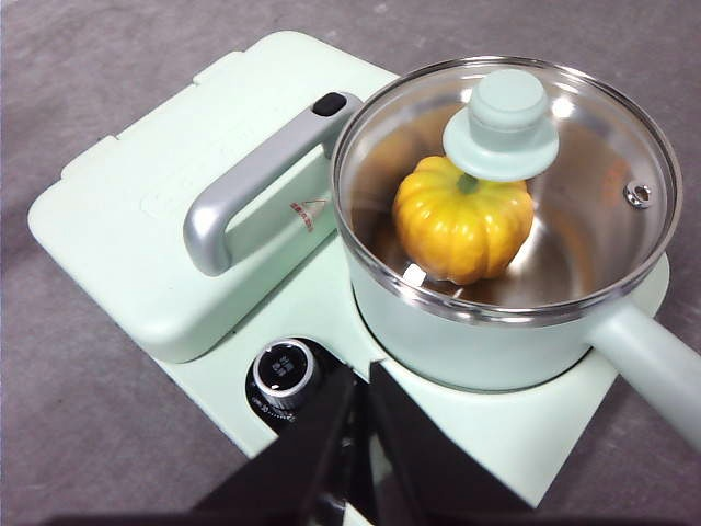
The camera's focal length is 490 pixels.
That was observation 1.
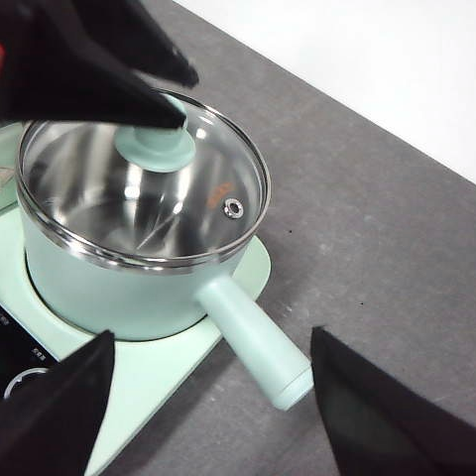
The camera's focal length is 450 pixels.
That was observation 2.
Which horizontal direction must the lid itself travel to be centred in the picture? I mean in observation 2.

right

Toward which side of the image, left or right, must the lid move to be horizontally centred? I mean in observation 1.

left

